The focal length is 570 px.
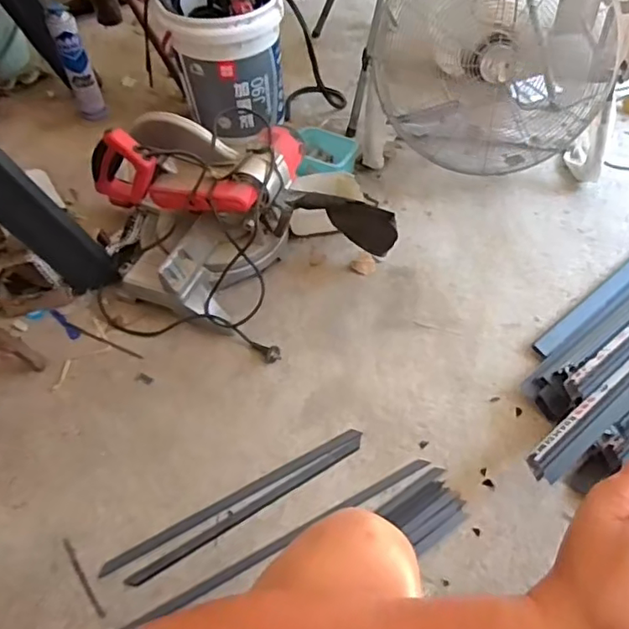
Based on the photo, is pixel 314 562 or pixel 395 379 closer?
pixel 314 562

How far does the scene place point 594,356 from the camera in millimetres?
993

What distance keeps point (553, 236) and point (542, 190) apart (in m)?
0.165

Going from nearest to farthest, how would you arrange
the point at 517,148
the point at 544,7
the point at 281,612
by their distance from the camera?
the point at 281,612 < the point at 517,148 < the point at 544,7

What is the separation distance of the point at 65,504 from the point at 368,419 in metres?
0.538

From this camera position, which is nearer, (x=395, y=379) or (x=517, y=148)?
(x=395, y=379)

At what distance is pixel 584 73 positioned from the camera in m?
1.807

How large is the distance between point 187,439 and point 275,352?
0.751ft

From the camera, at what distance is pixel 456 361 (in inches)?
44.62

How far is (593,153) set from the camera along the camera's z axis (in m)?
1.319

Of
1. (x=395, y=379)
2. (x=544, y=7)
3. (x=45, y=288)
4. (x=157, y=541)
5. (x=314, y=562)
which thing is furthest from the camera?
(x=544, y=7)

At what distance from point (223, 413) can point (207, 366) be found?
0.110 metres

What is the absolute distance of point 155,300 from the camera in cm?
121.9

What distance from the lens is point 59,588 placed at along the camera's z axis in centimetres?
95.5

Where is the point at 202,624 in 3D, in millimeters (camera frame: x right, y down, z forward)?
(-68, 190, 373)

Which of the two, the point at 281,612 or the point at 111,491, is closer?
the point at 281,612

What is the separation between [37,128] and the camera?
1635 mm

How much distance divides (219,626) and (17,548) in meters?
0.780

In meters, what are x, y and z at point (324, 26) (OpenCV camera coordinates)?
(0.036, -0.983, 1.878)

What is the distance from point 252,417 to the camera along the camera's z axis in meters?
1.098

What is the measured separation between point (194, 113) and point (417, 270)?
79.7 cm

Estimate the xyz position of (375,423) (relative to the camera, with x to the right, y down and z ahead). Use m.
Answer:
(0.115, 0.199, 1.062)

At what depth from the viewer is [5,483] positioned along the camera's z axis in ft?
3.478
